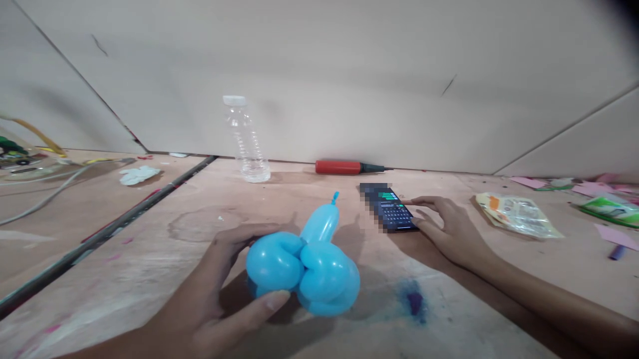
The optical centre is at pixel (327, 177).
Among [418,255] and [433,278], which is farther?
[418,255]

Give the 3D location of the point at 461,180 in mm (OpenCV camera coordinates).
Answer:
(431, 12, 520)

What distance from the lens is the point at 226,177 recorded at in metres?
0.395

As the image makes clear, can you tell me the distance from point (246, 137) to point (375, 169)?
13.14 inches

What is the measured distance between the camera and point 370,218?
0.323m

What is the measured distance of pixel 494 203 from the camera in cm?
38.8

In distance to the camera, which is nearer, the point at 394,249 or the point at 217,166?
the point at 394,249

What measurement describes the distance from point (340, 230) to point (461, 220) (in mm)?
189

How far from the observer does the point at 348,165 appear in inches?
17.06

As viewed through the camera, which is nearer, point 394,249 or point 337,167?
point 394,249

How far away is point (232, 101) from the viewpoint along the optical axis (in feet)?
0.824

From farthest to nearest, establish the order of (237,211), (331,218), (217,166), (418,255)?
(217,166), (237,211), (418,255), (331,218)

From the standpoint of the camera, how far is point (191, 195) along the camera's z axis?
32.4 cm

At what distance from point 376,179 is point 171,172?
50.6 centimetres

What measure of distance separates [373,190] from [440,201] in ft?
0.476

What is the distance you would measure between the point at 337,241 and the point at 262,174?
251mm

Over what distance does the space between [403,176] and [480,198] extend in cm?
19.2

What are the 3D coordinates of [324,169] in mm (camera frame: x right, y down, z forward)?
(-8, -27, 429)

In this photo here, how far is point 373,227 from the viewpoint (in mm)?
300

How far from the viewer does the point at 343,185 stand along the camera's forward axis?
16.01 inches

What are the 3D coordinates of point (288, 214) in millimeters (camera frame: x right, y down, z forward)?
(-72, 92, 303)

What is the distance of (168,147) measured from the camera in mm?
430

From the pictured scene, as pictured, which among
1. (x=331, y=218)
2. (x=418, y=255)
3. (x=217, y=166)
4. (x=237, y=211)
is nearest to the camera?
(x=331, y=218)
